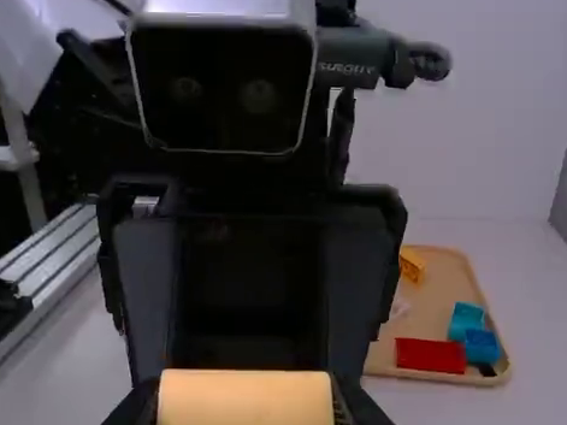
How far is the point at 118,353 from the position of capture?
1.653 feet

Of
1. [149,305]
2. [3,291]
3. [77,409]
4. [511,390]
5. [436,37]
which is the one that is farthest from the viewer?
[436,37]

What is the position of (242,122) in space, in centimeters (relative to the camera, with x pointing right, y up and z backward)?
(-1.0, 2.3, -11.9)

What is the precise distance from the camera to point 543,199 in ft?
2.580

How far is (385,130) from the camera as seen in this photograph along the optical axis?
2.542ft

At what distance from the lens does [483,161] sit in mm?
775

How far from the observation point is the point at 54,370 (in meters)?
0.477

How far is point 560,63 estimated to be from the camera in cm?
70.7

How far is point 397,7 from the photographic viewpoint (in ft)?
2.308

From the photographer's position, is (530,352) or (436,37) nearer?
(530,352)

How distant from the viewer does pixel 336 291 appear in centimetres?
12.4

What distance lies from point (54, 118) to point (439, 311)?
1.574ft

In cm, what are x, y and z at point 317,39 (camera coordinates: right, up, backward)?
(0.8, 4.0, -11.2)

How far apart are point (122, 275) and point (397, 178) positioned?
0.725 m

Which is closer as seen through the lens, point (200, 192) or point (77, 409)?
point (200, 192)

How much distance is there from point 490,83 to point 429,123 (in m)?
0.100

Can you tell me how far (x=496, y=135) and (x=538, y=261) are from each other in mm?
203

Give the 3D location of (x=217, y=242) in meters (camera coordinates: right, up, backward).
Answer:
(-0.020, -0.009, -0.141)

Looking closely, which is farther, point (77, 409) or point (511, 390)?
point (511, 390)

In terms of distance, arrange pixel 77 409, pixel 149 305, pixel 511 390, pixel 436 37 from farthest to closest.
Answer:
pixel 436 37
pixel 511 390
pixel 77 409
pixel 149 305

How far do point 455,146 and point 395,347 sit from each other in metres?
0.398

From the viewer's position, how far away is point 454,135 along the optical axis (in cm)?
76.5

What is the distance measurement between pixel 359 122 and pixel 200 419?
73.2 centimetres
